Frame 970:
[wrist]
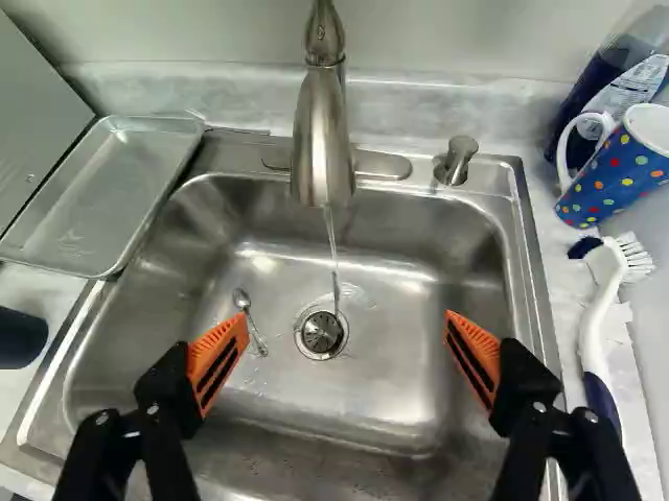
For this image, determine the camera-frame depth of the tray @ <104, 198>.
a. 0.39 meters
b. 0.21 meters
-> a
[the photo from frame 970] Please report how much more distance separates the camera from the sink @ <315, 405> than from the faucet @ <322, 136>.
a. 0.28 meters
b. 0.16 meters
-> a
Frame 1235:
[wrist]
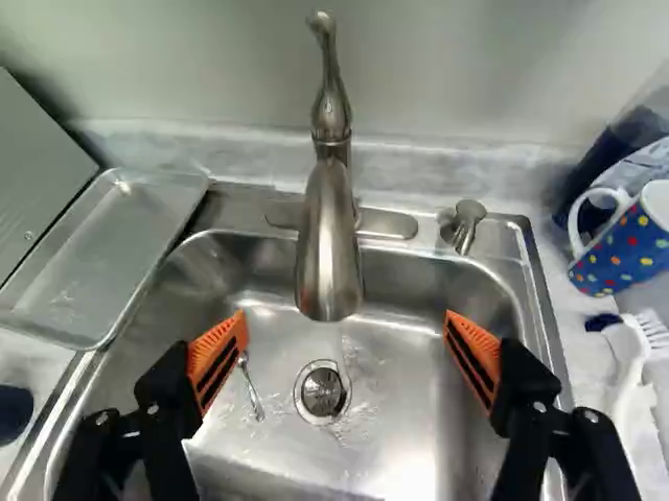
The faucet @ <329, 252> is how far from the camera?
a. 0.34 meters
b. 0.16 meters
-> b
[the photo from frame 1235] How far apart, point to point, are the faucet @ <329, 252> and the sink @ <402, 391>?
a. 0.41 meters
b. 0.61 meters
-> a
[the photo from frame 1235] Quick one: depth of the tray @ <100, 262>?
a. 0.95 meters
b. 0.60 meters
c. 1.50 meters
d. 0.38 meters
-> d
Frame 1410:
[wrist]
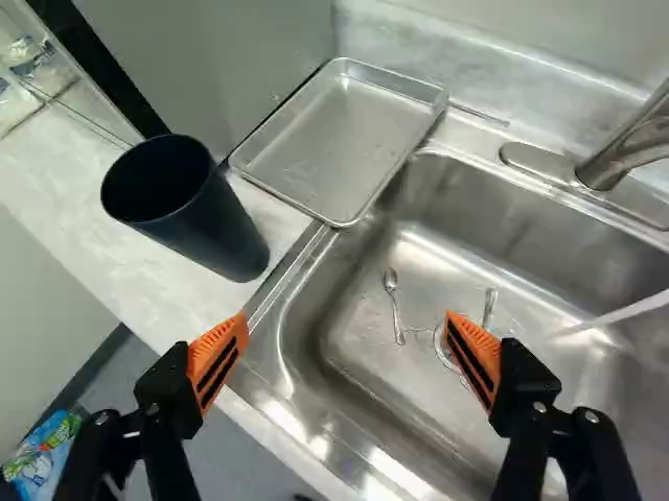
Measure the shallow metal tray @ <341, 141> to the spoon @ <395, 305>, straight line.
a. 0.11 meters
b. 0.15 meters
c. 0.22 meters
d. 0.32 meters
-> d
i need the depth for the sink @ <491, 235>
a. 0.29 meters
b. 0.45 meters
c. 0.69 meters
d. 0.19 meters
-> b
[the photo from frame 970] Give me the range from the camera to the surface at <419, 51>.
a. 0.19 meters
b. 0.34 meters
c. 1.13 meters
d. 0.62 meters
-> b
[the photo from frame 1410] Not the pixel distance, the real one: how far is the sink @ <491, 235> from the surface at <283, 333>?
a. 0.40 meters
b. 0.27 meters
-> a
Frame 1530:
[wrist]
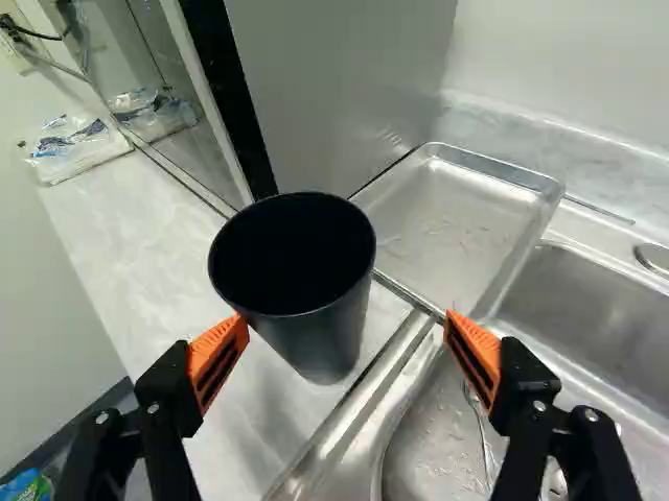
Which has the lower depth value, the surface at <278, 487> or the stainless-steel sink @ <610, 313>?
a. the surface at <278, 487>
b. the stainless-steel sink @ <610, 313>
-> a
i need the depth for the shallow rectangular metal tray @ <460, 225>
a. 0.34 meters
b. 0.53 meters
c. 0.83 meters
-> a
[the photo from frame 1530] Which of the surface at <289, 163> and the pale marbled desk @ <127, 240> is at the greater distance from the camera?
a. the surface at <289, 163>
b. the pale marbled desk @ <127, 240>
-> b
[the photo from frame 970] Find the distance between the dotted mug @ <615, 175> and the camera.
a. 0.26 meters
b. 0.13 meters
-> a
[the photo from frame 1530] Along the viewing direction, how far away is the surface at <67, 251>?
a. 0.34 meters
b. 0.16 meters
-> a
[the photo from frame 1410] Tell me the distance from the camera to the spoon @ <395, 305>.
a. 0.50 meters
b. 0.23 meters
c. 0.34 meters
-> a
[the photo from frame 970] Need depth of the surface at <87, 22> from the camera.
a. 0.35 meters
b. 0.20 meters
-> a
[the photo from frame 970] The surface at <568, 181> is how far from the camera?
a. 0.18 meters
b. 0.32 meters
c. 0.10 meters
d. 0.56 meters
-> b
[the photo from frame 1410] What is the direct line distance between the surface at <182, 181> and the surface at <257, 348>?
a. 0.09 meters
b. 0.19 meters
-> b
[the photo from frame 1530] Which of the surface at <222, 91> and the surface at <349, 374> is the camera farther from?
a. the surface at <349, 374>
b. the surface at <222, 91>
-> a
